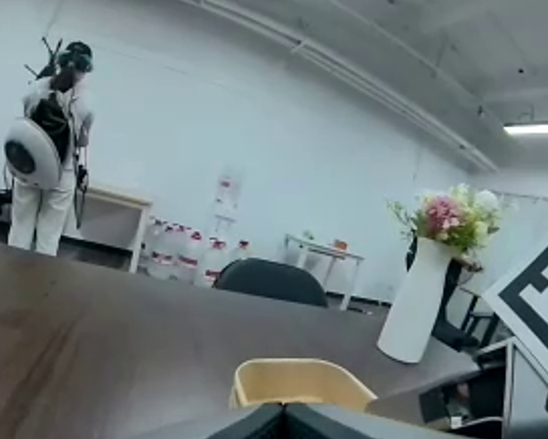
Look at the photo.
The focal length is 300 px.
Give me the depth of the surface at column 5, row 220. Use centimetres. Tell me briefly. The depth of the surface at column 5, row 220 is 251.4 cm.
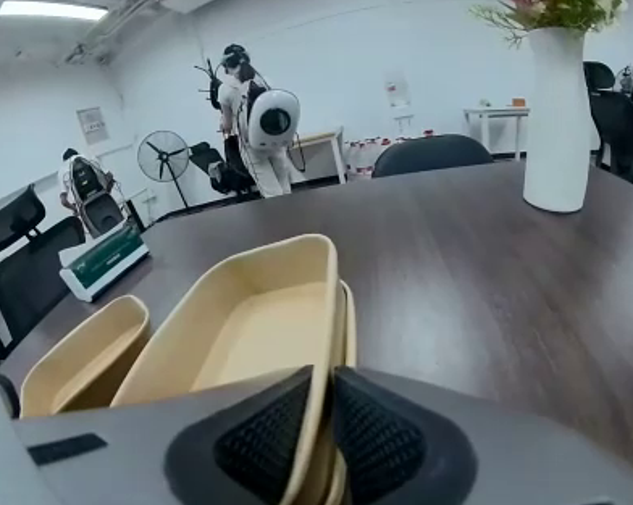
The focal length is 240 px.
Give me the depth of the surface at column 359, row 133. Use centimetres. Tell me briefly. The depth of the surface at column 359, row 133 is 278.1 cm.
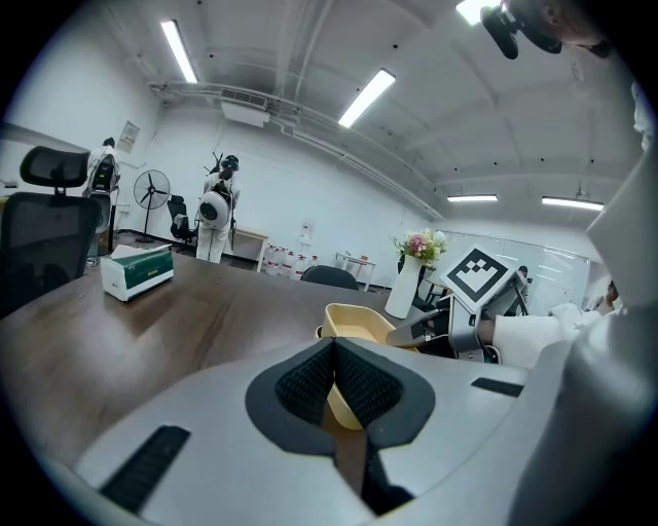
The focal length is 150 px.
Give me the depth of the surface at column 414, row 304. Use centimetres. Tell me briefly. The depth of the surface at column 414, row 304 is 211.2 cm.
